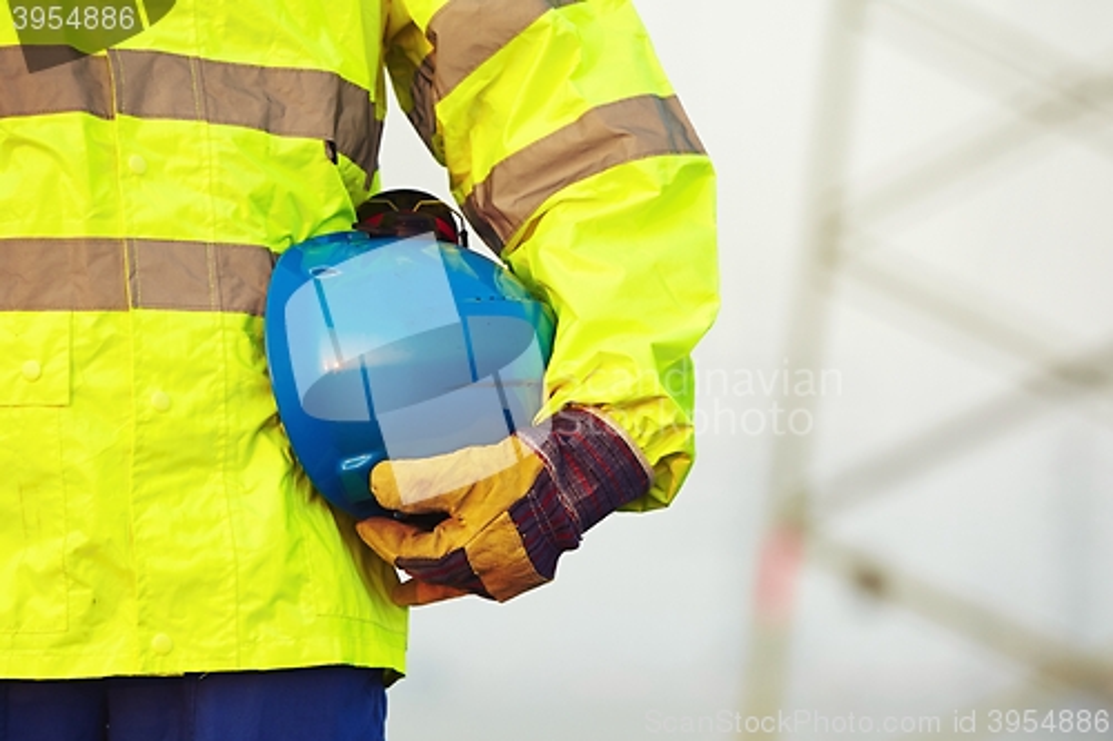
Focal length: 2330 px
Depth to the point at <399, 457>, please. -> 1.79 metres
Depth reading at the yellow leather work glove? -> 1.73 metres
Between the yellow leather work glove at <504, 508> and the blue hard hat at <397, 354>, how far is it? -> 0.15 metres
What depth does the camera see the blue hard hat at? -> 1.79 metres
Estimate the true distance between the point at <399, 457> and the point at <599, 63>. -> 0.37 metres
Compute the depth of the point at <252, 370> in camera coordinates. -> 1.79 metres
